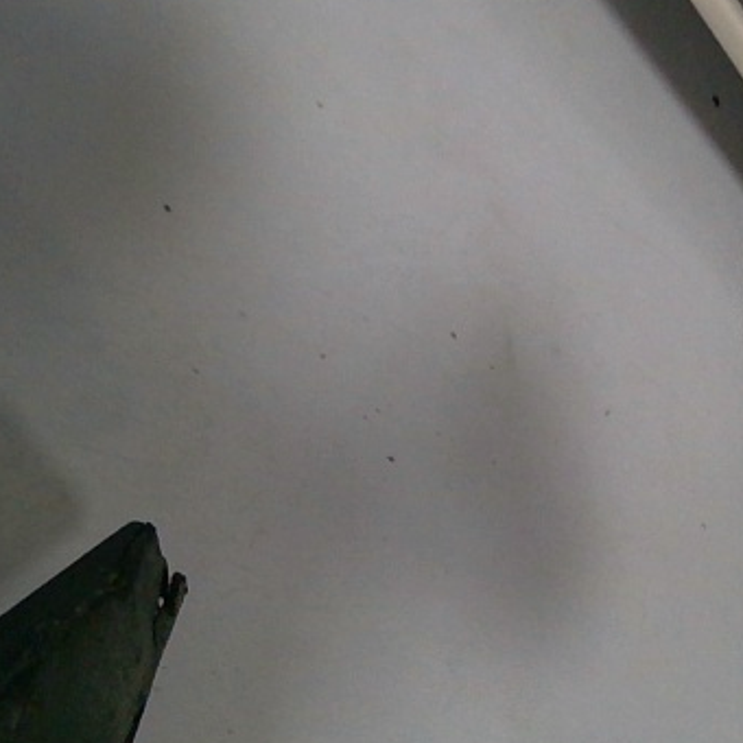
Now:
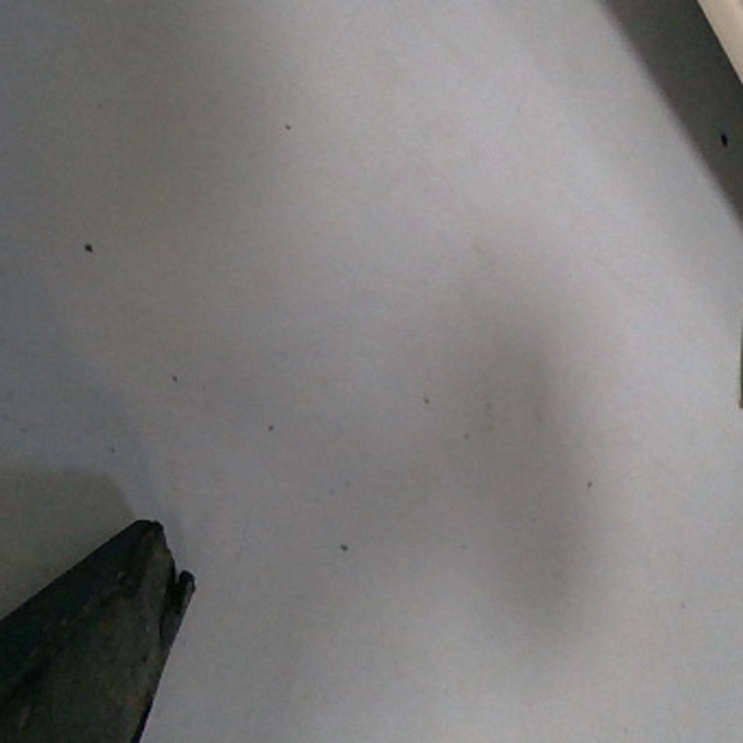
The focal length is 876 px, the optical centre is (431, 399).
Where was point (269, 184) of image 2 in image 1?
[298, 156]
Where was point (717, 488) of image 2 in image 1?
[732, 423]
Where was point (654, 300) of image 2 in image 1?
[656, 250]
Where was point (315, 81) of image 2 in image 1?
[331, 68]
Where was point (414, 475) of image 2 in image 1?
[440, 405]
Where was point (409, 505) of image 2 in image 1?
[438, 431]
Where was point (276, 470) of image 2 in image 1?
[320, 398]
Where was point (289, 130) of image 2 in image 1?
[312, 110]
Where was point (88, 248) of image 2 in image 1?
[153, 214]
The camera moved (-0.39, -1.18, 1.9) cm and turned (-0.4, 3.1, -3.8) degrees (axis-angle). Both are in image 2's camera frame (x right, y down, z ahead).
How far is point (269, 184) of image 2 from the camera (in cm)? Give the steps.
Match in image 1: (298, 156)
Lens distortion: small
Corrected for the turn = (298, 156) rotated by (0.4, -3.1, 3.8) degrees = (266, 137)
Parallax in y = 137 − 184 = -47 px
Pixels from centre = 137 − 399 = -262 px
Depth = (focal length × move down − pixels from centre × move ahead) ÷ parallax = (876 × (-1.18) − (-262) × 1.9) ÷ (-47) = (-1033.68 − (-497.8)) ÷ (-47) = -535.88 ÷ (-47) = 11.4 cm
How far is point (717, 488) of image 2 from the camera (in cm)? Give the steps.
Match in image 1: (732, 423)
Lens distortion: small
Corrected for the turn = (732, 423) rotated by (0.4, -3.1, 3.8) degrees = (678, 435)
Parallax in y = 435 − 488 = -53 px
Pixels from centre = 435 − 399 = 36 px
Depth = (focal length × move down − pixels from centre × move ahead) ÷ parallax = (876 × (-1.18) − 36 × 1.9) ÷ (-53) = (-1033.68 − 68.4) ÷ (-53) = -1102.08 ÷ (-53) = 20.8 cm
